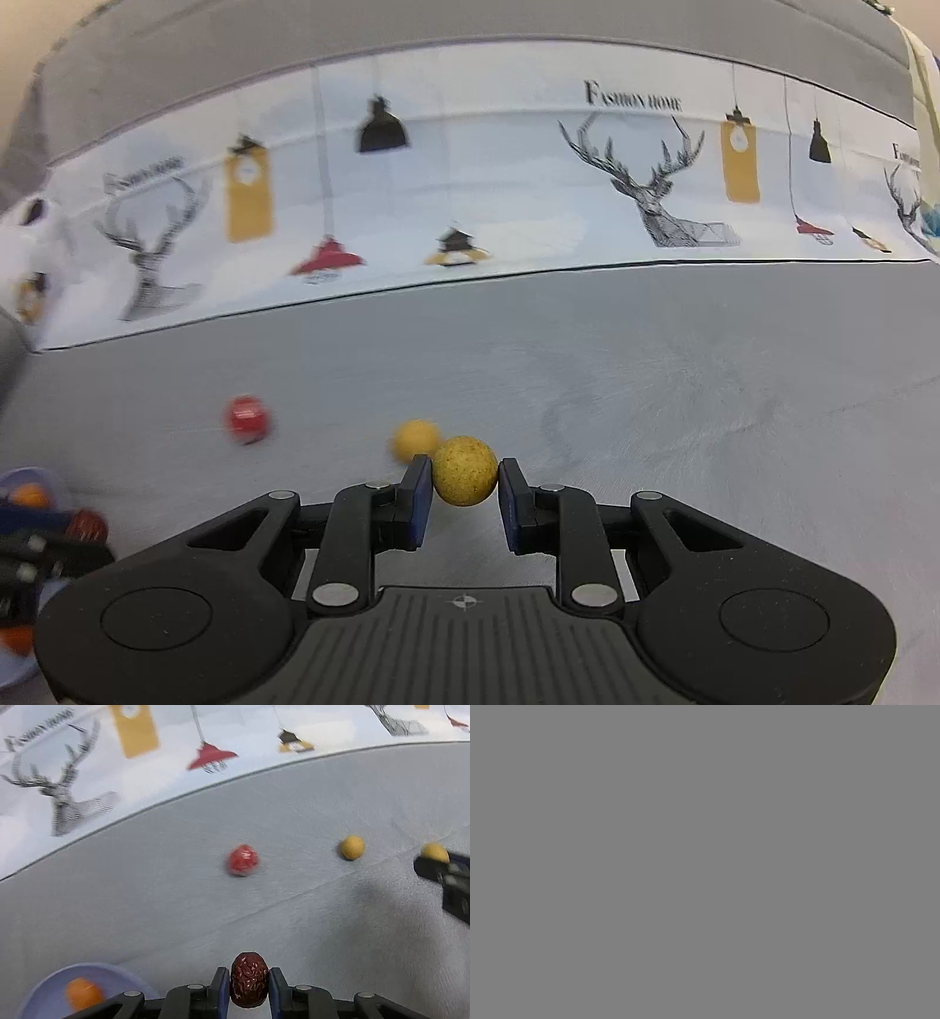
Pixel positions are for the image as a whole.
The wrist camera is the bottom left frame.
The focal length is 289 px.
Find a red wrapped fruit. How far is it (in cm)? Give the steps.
Position in the image: (242, 860)
Edge pixels: (232, 851), (251, 871)
Span in pixels = √((251 - 232)² + (871 - 851)²) = 28 px
Actual span ≈ 2.8 cm
Distance from the camera = focal length · actual span / span in pixels = 289 · 2.8 / 28 = 28.9 cm
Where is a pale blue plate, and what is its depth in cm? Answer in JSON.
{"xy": [46, 994], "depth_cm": 22.3}
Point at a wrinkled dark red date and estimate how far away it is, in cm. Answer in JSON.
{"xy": [250, 979], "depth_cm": 13.1}
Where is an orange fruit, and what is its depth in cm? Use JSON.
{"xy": [83, 992], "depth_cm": 21.6}
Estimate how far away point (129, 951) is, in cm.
26.3
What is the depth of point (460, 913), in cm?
12.2
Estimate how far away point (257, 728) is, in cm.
41.3
